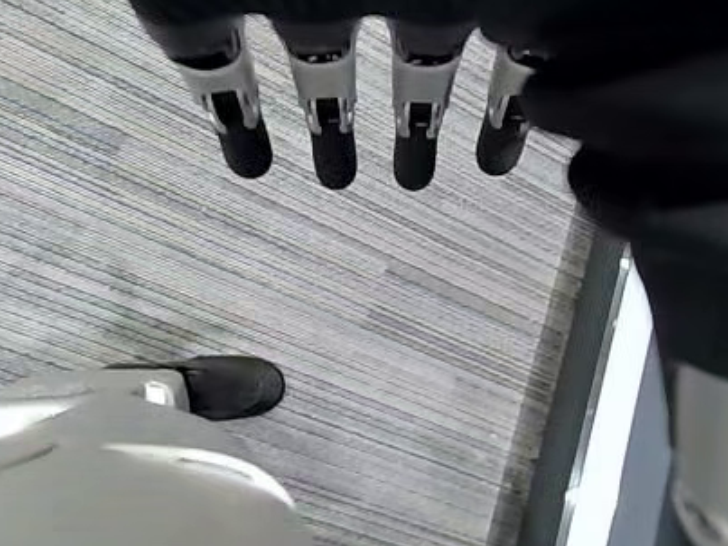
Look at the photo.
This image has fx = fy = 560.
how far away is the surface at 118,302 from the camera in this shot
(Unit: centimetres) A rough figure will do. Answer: Roughly 59 centimetres
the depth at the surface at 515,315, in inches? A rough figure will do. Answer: Roughly 28 inches
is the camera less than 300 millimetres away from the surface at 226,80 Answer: Yes
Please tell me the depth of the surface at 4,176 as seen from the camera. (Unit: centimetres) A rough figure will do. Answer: Roughly 58 centimetres
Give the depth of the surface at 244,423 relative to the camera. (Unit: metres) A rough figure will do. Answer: Roughly 0.60 metres
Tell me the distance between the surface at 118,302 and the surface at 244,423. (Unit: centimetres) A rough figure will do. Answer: Roughly 18 centimetres
